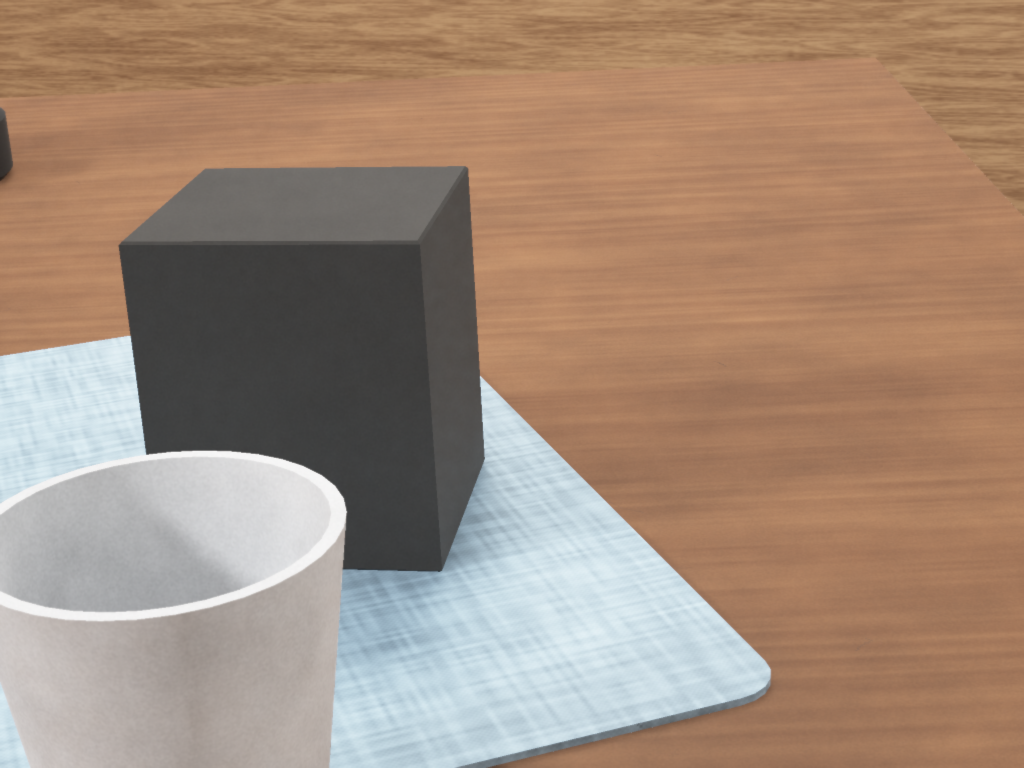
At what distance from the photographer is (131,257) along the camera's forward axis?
48.5cm

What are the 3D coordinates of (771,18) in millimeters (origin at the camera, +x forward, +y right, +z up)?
(3138, 448, 631)

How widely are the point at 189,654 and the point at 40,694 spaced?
0.03 metres

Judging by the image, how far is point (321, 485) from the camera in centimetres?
37.3

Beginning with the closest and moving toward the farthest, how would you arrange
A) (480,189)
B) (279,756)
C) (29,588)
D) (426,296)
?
(279,756)
(29,588)
(426,296)
(480,189)

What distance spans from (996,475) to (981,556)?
0.06 metres

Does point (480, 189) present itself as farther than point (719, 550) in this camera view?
Yes

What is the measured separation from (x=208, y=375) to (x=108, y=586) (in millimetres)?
114

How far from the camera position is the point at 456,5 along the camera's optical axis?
3297mm

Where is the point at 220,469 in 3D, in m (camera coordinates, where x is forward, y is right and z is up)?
(0.390, -0.062, -0.018)

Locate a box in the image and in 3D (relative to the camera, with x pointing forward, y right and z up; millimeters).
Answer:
[320,339], at (486, -51, 12)

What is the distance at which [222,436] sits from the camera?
501 mm

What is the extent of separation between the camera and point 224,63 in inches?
136.84

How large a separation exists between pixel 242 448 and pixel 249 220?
63 millimetres

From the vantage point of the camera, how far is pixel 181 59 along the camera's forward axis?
3.50 meters

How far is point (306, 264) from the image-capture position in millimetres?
479

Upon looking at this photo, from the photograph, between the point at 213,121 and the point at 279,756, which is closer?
the point at 279,756

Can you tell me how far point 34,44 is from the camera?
11.752ft
